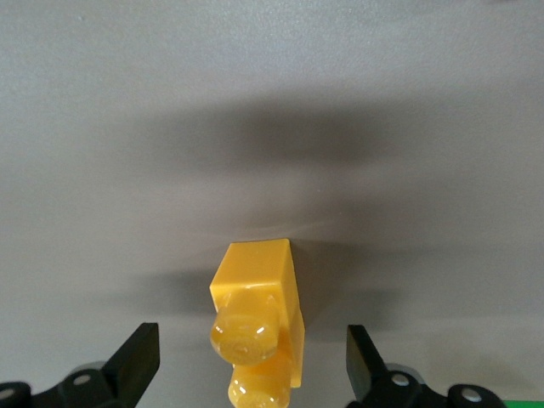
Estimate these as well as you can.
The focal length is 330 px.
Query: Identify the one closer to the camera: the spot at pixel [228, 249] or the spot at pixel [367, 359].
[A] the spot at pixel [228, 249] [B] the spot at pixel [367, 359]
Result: [B] the spot at pixel [367, 359]
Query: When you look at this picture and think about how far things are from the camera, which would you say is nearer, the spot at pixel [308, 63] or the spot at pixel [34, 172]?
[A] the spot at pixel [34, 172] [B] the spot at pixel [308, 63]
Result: [B] the spot at pixel [308, 63]
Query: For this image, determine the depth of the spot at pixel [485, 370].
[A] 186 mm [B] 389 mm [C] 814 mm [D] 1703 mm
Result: [A] 186 mm
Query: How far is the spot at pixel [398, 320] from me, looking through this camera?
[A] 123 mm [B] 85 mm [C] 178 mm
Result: [C] 178 mm
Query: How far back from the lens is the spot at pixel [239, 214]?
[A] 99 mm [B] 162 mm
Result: [B] 162 mm
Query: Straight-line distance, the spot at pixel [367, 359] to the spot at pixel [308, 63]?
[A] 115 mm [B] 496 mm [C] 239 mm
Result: [A] 115 mm
